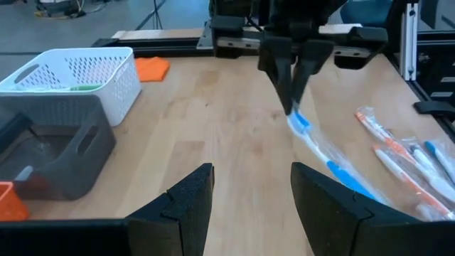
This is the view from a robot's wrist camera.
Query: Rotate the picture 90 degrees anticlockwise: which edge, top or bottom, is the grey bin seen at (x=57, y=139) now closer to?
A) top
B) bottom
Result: B
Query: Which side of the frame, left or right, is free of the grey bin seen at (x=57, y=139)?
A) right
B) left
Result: A
